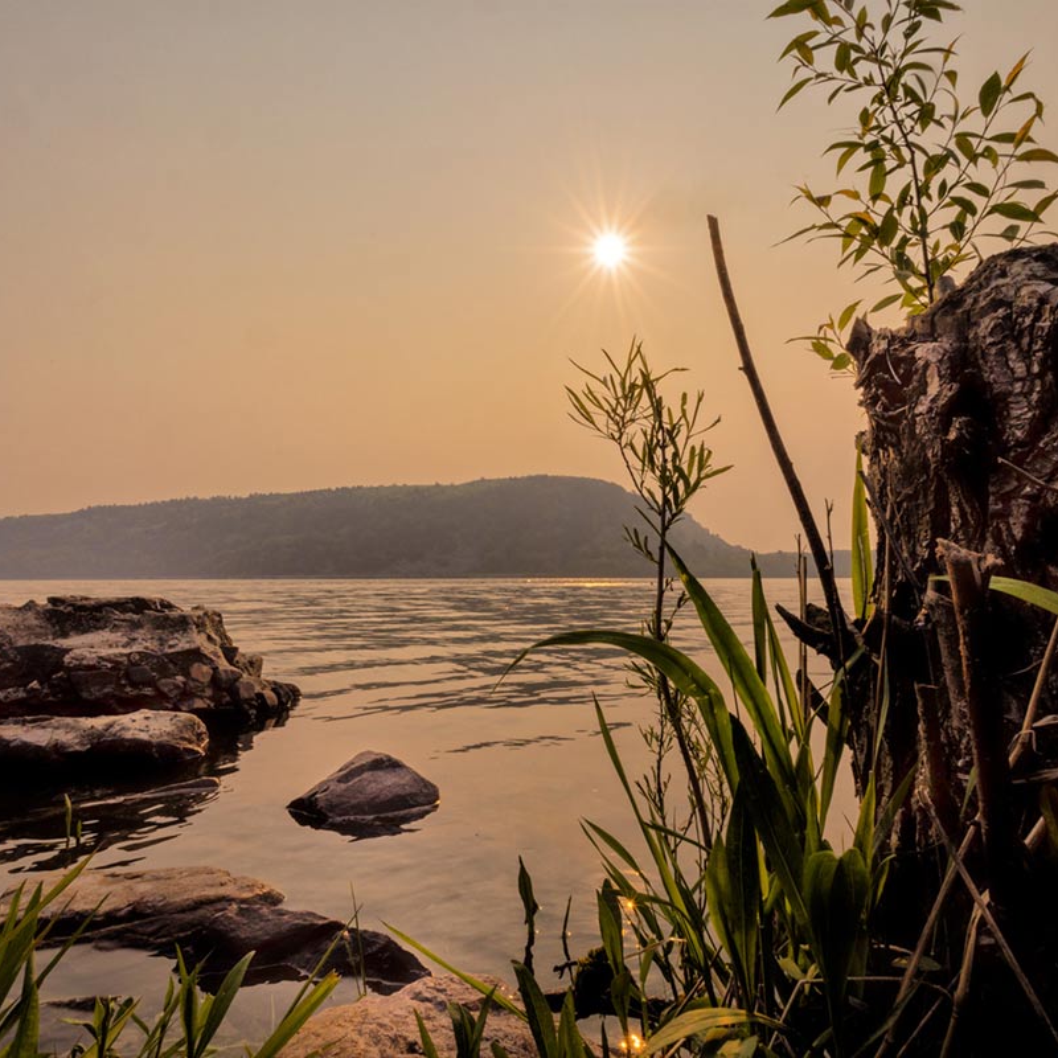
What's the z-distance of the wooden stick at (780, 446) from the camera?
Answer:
739 millimetres.
